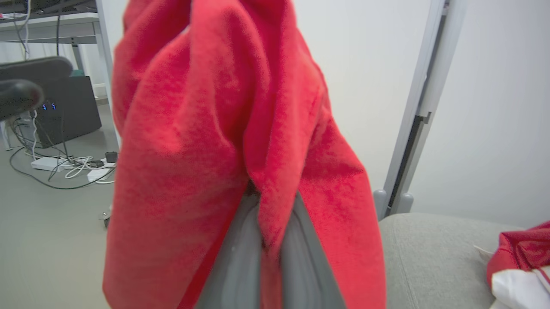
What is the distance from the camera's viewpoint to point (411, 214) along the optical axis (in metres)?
0.419

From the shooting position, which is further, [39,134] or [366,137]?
[39,134]

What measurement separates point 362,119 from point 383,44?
0.639ft

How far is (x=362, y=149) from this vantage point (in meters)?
0.633

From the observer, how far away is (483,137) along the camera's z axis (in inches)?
21.25

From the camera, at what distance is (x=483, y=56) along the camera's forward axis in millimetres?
474

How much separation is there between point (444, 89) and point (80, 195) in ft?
4.805

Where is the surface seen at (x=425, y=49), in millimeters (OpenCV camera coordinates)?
(373, -256, 500)

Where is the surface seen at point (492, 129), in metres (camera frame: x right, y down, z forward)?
(0.579, -0.063, 0.527)

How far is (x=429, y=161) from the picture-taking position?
60.1 centimetres

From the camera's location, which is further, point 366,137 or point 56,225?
point 56,225

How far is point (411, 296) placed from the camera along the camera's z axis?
0.264 meters

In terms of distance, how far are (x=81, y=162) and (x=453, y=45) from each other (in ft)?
5.804

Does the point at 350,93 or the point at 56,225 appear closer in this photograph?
the point at 350,93

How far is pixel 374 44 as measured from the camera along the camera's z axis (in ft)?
1.713

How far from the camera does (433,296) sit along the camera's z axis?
9.91 inches

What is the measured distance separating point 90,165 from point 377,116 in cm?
150.0

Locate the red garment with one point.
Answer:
(206, 141)
